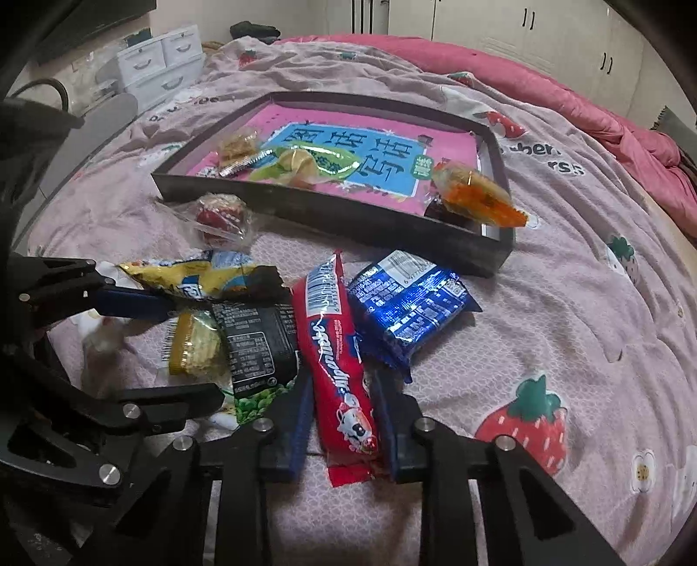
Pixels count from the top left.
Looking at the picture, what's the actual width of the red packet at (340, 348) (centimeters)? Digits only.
2.1
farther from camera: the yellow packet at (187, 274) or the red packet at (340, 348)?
yellow packet
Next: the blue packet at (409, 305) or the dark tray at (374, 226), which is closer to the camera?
blue packet
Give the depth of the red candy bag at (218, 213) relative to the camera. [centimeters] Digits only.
13.5
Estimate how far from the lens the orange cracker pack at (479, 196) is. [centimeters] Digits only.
12.5
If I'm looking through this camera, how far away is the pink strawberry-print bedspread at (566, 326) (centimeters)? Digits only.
12.3
